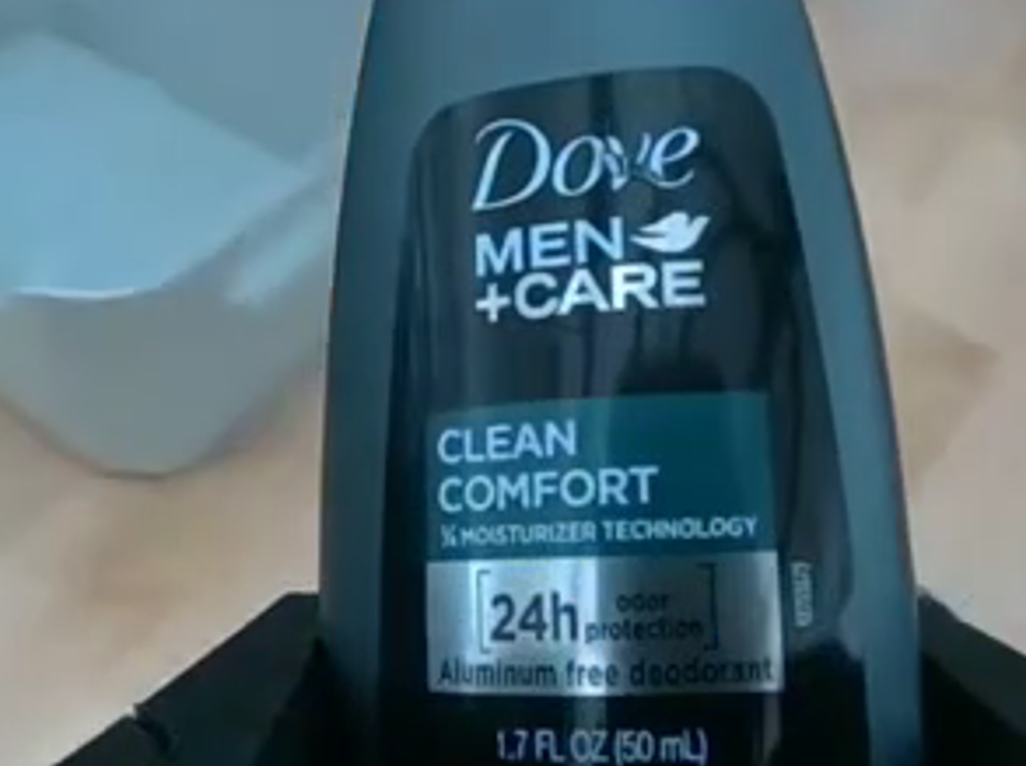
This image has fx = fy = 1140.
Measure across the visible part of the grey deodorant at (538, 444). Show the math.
Physical size: about 4.4 cm
Edges: (327, 444), (894, 444)
Apparent size = 894 - 327 = 567 px
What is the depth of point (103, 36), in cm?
40.0
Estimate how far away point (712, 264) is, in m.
0.080
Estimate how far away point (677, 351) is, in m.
0.079
